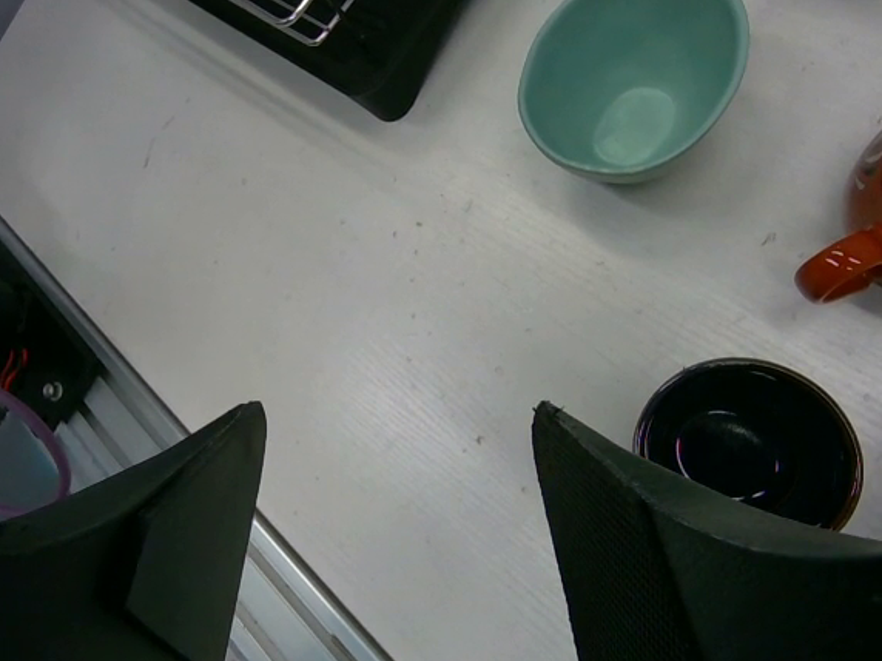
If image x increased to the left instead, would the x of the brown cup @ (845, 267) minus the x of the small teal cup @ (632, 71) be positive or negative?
Negative
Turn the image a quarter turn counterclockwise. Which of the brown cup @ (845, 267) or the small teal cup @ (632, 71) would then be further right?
The brown cup
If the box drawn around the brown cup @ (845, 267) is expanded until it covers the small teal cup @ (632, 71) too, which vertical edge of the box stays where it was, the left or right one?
Right
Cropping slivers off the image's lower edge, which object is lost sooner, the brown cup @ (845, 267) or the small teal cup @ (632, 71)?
The brown cup
